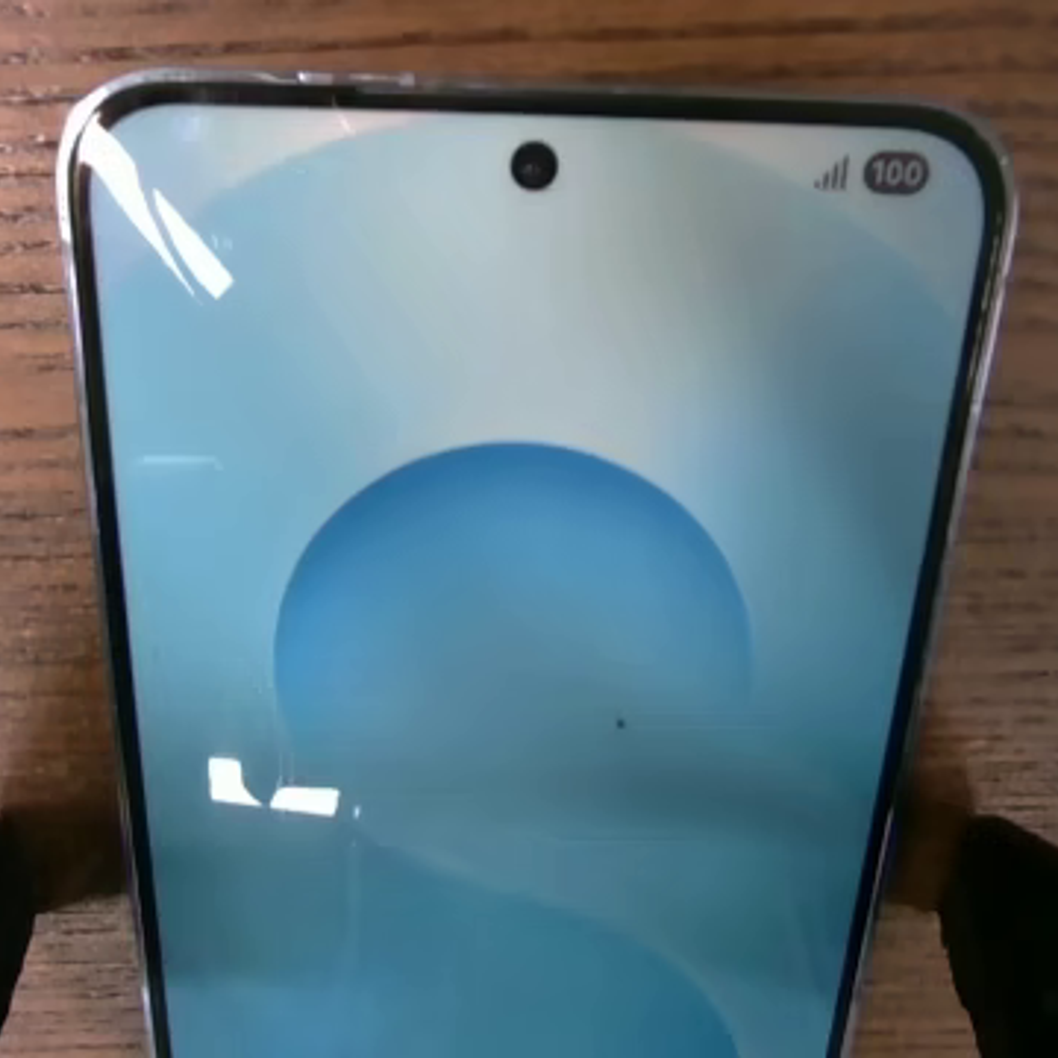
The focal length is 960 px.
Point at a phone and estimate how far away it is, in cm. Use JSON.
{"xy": [533, 342], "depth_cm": 8.0}
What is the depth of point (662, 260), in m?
0.08
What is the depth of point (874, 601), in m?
0.09
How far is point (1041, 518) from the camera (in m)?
0.09
